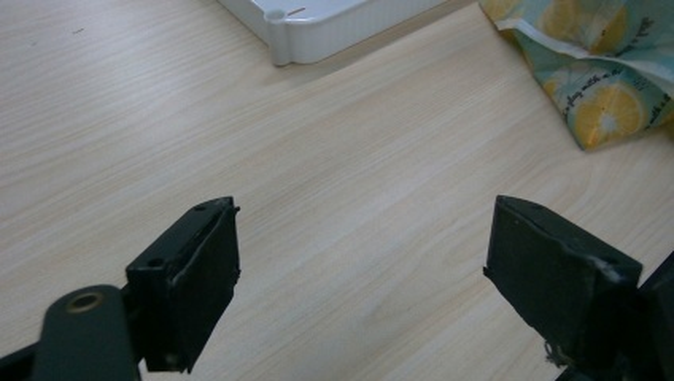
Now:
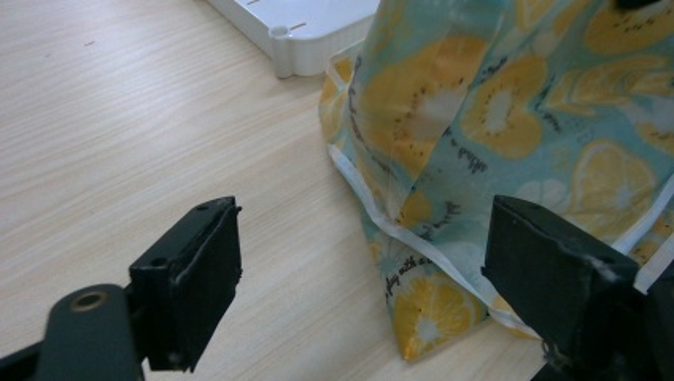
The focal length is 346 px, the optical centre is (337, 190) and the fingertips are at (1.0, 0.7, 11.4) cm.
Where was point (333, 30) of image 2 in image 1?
[333, 14]
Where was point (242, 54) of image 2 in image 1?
[238, 41]
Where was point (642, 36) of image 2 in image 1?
out of view
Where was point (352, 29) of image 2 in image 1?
[352, 13]
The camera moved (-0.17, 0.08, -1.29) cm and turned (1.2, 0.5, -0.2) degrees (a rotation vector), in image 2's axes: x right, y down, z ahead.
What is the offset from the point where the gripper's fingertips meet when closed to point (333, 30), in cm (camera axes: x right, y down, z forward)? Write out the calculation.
In image 1: (333, 14)
Lens distortion: small
Without the rotation = (333, 14) rotated by (-1.2, -0.5, 0.2) degrees = (331, 23)
Shift in y = 23 - 30 = -7 px, too small to triangulate
Depth by eye: about 25.3 cm
Right of the camera = (x - centre x) * depth / focal length = (333 - 337) * 25.3 / 346 = -0.3 cm
Down from the camera = (y - centre y) * depth / focal length = (30 - 190) * 25.3 / 346 = -11.7 cm
From the fingertips = (right, down, depth) - fingertips = (-0.3, -11.7, 25.3) - (1.0, 0.7, 11.4) = (-1.3, -12.4, 13.9) cm
Would the fingertips close on that exact spot? no
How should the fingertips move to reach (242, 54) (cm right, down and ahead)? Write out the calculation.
In image 1: (238, 41)
Lens distortion: small
Without the rotation = (238, 41) rotated by (-1.2, -0.5, 0.2) degrees = (236, 49)
Shift in x = 236 - 242 = -6 px, too small to triangulate
Depth by eye: about 29.6 cm
Right of the camera = (x - centre x) * depth / focal length = (242 - 337) * 29.6 / 346 = -8.1 cm
Down from the camera = (y - centre y) * depth / focal length = (54 - 190) * 29.6 / 346 = -11.6 cm
From the fingertips = (right, down, depth) - fingertips = (-8.1, -11.6, 29.6) - (1.0, 0.7, 11.4) = (-9.1, -12.3, 18.2) cm
Would the fingertips close on that exact spot? no
